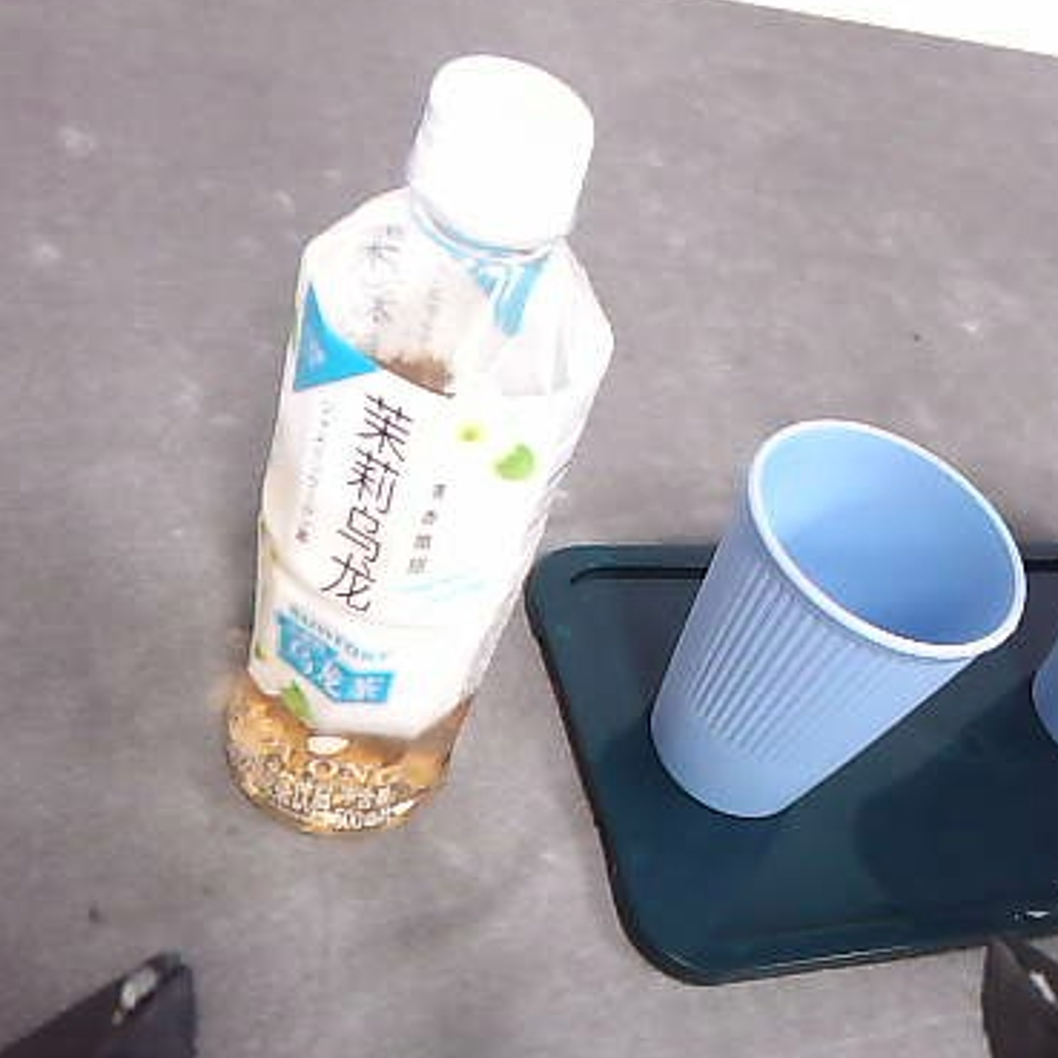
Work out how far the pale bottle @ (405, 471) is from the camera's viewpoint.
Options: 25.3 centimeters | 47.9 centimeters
25.3 centimeters

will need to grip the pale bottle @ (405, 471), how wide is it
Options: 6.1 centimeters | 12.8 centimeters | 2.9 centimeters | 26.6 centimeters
6.1 centimeters

